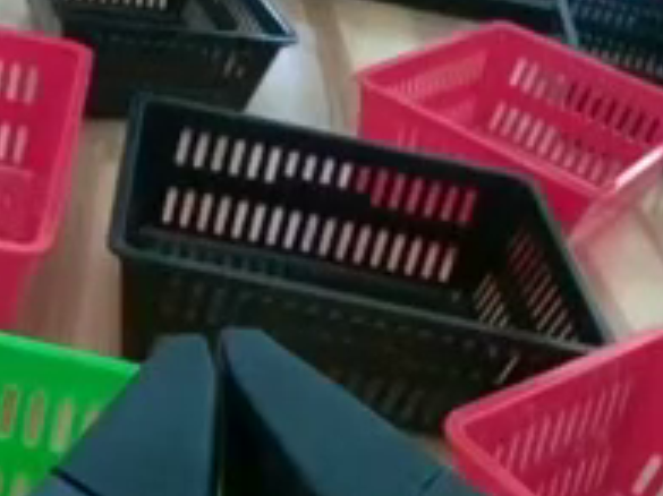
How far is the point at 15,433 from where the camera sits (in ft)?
0.893

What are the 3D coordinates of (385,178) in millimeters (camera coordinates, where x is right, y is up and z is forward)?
(19, 28, 443)

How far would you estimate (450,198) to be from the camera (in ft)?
1.482

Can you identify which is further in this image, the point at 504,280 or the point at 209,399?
the point at 504,280

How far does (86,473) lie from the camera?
0.074 m

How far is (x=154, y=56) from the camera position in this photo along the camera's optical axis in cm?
50.1

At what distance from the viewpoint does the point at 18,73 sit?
424mm

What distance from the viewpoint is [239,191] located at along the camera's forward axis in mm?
433

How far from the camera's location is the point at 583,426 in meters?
0.353

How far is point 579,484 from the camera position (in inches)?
14.39

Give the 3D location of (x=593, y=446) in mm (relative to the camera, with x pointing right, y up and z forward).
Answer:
(77, -60, 363)

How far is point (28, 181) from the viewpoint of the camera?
17.15 inches

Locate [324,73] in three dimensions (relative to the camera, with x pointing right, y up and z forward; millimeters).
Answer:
(-7, 98, 623)

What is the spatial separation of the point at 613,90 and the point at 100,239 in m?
0.286

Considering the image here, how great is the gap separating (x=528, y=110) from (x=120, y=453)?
53.2 centimetres

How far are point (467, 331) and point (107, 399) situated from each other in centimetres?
12.4

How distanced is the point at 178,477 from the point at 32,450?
0.703ft

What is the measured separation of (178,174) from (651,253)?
234mm

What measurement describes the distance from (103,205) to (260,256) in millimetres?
66
